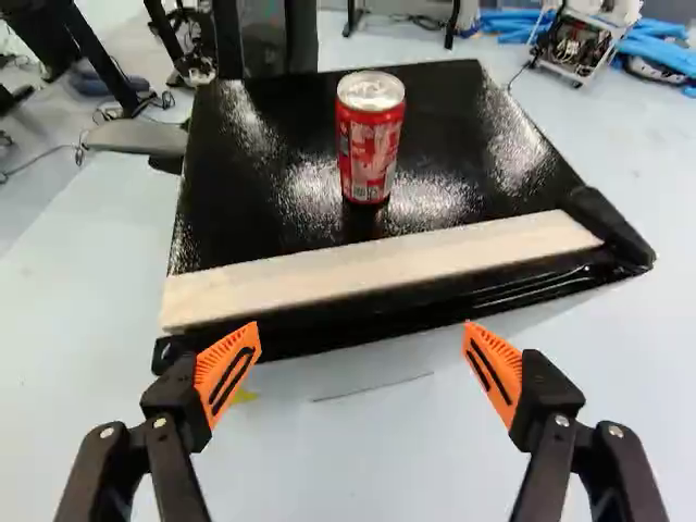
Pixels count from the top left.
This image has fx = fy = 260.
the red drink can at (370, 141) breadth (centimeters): 5.5
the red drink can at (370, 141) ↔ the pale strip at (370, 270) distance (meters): 0.111
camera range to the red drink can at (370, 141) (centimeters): 21.6
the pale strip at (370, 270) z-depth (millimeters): 246
